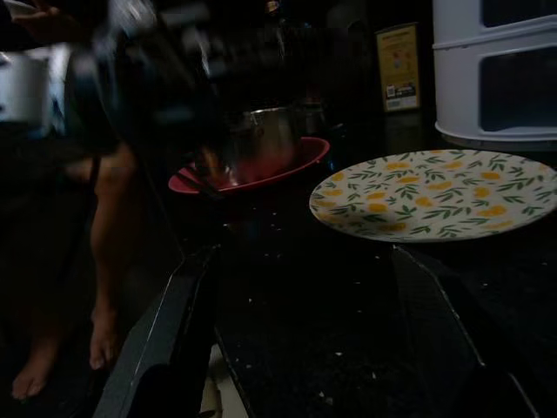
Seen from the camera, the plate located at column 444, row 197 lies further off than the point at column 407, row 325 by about 0.189 meters.
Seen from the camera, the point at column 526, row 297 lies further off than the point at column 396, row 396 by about 0.029 meters.
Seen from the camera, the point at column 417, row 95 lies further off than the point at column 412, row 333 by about 0.537 meters.
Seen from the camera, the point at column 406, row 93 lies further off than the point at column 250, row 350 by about 0.451 meters.
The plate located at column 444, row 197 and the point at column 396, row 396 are 0.187 meters apart.
